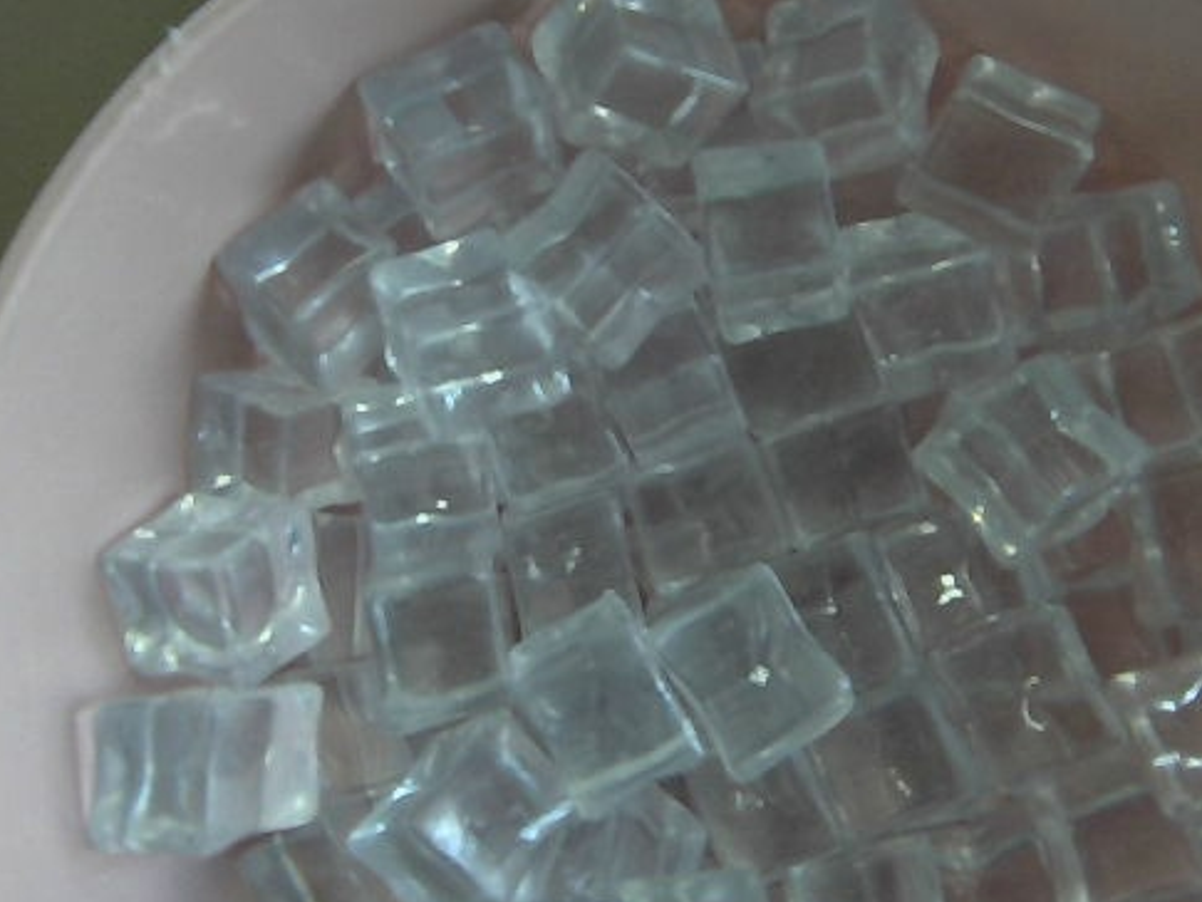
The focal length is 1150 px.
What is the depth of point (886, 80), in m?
0.169
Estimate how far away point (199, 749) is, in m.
0.153
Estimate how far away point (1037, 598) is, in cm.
18.0
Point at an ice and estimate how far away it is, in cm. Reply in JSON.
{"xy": [199, 769], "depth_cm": 15.2}
